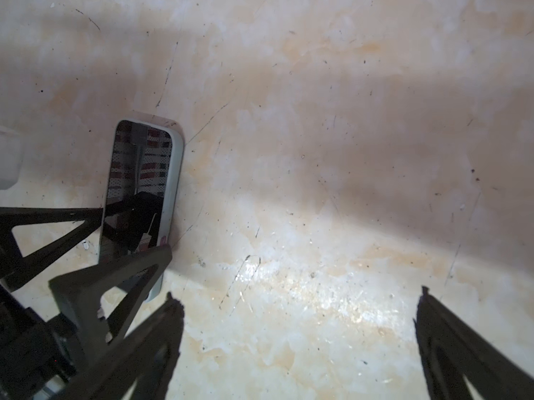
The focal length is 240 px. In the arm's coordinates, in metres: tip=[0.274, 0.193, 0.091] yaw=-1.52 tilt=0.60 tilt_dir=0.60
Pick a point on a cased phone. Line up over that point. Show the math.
Cased phone: at (137, 186)
Where the gripper would land: (334, 261)
Offset right in the image ≈ -0.182 m
Offset up in the image ≈ 0.051 m
Image right, in the arm's axes = (cos(yaw), sin(yaw)) = (cos(-1.52), sin(-1.52)) = (0.051, -0.999)
Image up, in the arm's axes = (-sin(yaw), cos(yaw)) = (0.999, 0.051)
Move = offset right × image right + offset up × image up = -0.182 × (0.051, -0.999) + 0.051 × (0.999, 0.051) = (0.042, 0.184) m
Goal = tip + move = (0.274, 0.193) + (0.042, 0.184) = (0.316, 0.377) m
Distance to move = √(0.042² + 0.184²) = 0.189 m
Lined up to begin with (within 0.02 m)? 0.189 ≥ 0.02, so no
